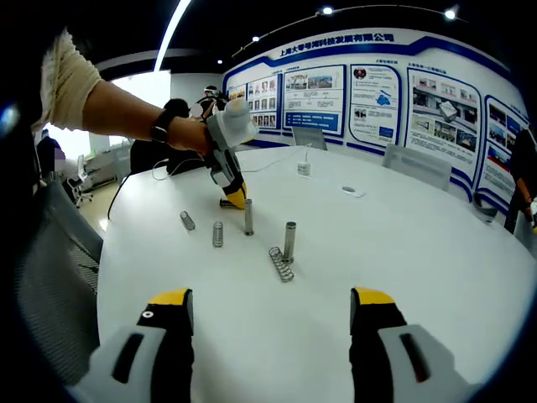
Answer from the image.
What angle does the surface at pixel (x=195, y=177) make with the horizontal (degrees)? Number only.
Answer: 0
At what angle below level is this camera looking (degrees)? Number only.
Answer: 25
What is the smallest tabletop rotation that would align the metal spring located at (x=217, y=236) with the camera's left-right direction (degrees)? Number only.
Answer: 79
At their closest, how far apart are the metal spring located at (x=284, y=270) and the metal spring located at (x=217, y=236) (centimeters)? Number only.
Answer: 6.9
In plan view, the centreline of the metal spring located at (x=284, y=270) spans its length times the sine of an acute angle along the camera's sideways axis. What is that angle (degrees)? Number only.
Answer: 17
